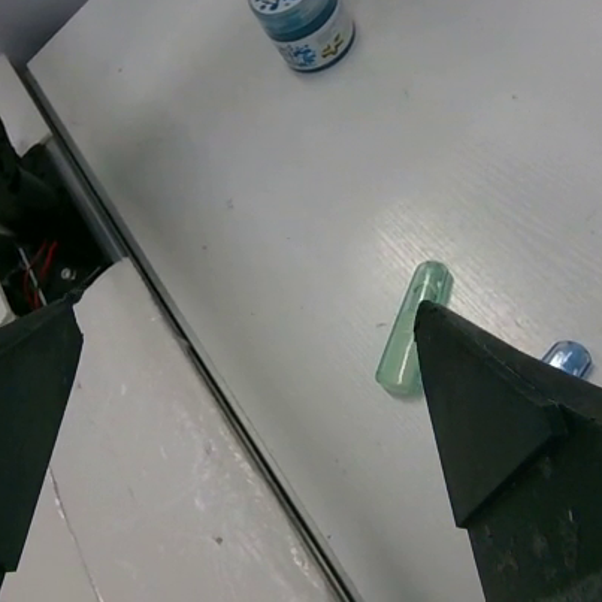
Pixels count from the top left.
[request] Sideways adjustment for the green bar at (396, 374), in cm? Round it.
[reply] Right: 8 centimeters
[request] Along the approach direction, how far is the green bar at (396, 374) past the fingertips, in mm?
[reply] 83 millimeters
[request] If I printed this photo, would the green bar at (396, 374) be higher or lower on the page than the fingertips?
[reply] Lower
